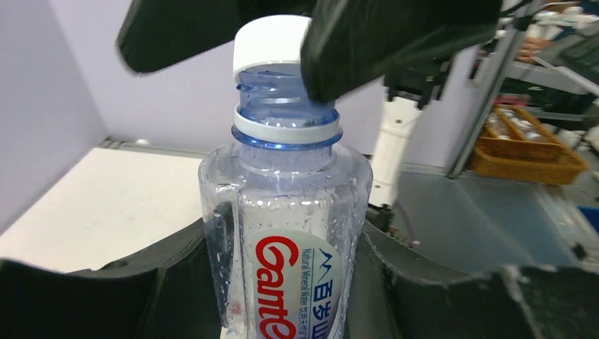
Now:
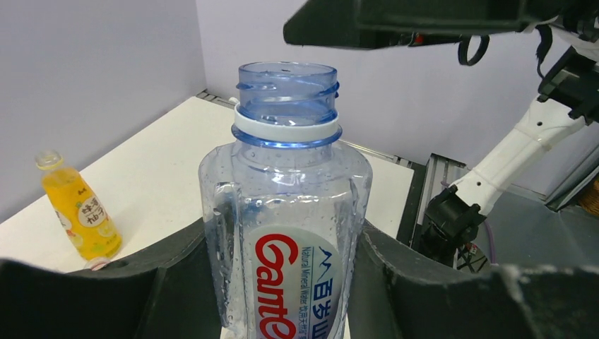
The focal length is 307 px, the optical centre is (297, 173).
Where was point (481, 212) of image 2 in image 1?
[390, 203]
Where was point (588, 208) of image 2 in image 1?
[477, 171]
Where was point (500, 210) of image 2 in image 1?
[412, 190]
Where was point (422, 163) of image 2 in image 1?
hidden
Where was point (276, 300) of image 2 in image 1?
moved
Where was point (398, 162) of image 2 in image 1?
hidden
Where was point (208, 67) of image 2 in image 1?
[105, 114]
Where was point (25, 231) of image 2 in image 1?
out of view
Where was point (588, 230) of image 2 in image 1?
[480, 189]
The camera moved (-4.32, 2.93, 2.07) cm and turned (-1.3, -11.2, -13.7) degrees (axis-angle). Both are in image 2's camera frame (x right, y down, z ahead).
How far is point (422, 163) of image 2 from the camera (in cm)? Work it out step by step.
In image 1: hidden, so can't triangulate
Depth ≈ 85.2 cm
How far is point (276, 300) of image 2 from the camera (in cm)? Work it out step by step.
In image 1: it moved, so can't triangulate
Depth ≈ 8.7 cm
